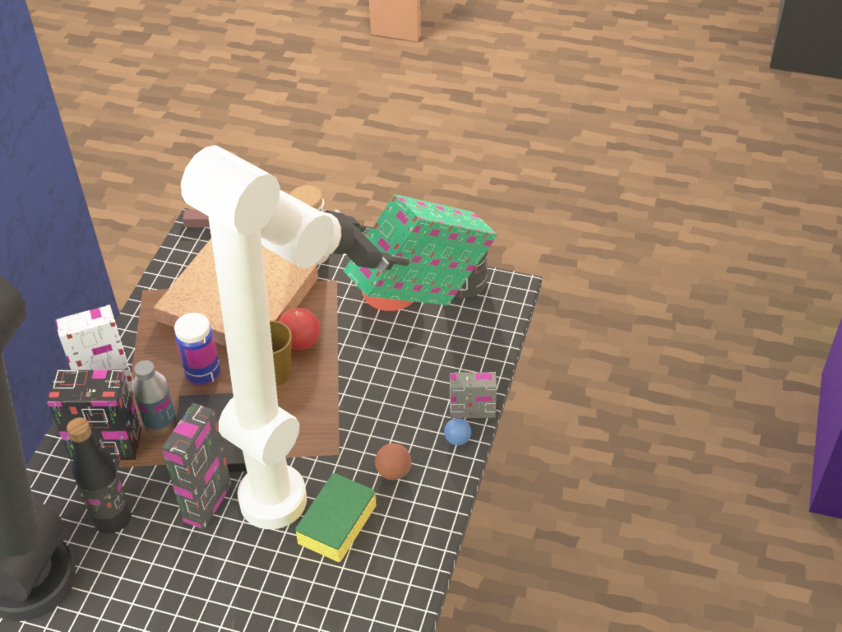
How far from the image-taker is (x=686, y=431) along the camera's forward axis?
2.75 meters

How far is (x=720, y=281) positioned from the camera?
10.027 ft

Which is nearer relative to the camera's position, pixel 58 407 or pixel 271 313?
pixel 58 407

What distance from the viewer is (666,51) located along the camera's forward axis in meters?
3.70

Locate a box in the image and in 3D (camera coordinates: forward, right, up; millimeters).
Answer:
[473, 395], at (1952, 83, -127)

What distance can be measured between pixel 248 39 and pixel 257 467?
2.30m

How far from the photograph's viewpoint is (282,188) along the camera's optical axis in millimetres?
3321

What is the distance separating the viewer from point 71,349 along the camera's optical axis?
1930 mm

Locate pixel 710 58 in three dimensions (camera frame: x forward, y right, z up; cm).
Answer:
(367.1, 86.9, 77.1)

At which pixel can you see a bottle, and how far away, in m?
(98, 480), 1.763 m

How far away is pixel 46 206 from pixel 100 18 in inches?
69.74

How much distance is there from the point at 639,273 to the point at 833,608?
3.202ft

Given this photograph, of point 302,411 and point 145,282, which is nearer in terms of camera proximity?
point 302,411

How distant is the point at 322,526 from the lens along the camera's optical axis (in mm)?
1817

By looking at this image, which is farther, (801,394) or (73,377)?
(801,394)

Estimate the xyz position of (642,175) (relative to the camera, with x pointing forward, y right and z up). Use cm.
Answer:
(332.7, 60.2, 38.1)

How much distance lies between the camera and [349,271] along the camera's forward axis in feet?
6.02

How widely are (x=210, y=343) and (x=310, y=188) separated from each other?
0.35m

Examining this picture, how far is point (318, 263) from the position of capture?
222.9 cm
